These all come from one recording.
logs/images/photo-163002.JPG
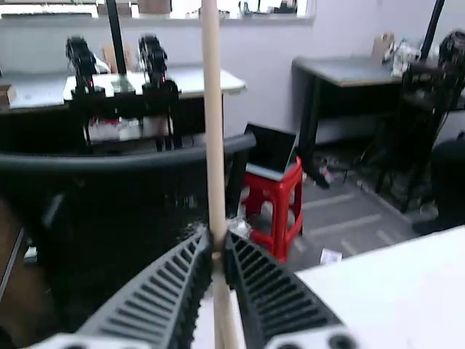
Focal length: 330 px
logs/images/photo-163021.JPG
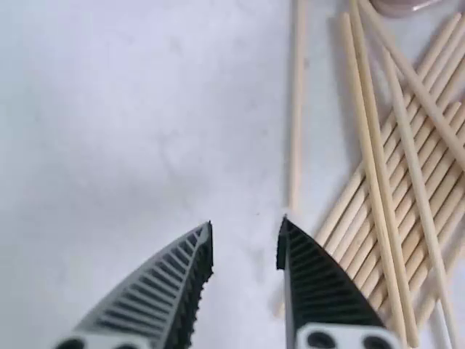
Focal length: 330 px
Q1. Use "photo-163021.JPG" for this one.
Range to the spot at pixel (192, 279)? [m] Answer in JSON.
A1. {"value_m": 0.10}

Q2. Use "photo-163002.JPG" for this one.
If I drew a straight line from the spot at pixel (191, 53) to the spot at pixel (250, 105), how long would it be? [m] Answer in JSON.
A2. {"value_m": 0.54}

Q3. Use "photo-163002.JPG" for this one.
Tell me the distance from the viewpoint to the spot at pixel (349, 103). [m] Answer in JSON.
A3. {"value_m": 2.27}

